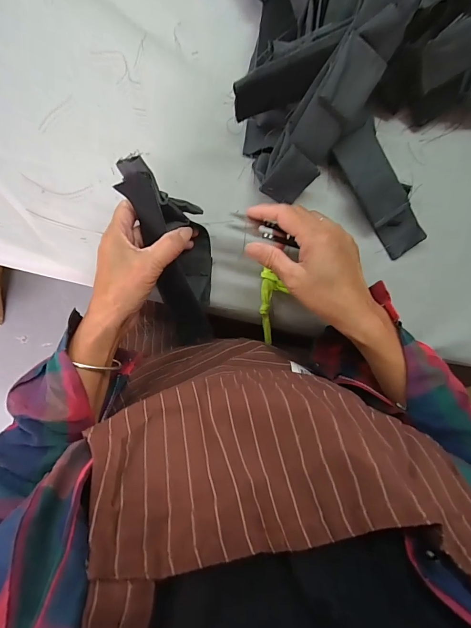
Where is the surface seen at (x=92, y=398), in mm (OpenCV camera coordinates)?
(-125, 74, 293)

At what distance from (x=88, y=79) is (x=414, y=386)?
44.5 cm

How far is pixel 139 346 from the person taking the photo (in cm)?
42.6

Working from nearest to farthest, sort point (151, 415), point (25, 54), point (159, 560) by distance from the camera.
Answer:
1. point (159, 560)
2. point (151, 415)
3. point (25, 54)

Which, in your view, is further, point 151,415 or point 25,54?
point 25,54

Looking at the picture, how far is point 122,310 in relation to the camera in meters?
0.293

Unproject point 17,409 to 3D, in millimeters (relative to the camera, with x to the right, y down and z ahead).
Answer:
(-180, 79, 278)

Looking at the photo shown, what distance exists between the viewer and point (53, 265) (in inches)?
14.89

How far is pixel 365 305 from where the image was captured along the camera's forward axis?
0.288 meters

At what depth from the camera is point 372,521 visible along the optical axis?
15.2 cm

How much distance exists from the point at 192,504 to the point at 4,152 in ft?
1.302

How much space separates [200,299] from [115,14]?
1.027ft

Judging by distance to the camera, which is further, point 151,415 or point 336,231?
point 336,231

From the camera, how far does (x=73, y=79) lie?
1.175 ft

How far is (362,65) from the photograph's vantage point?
305 mm

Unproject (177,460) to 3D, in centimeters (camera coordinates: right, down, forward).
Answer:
(-3.3, 8.2, 18.9)

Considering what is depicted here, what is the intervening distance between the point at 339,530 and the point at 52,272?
369mm

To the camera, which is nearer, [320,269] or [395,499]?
[395,499]

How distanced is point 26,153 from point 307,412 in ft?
1.270

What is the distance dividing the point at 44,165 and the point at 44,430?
0.275m

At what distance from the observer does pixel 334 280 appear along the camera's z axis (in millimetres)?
283

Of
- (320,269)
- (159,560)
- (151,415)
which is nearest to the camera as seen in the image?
(159,560)

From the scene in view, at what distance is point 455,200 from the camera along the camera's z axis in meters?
0.378
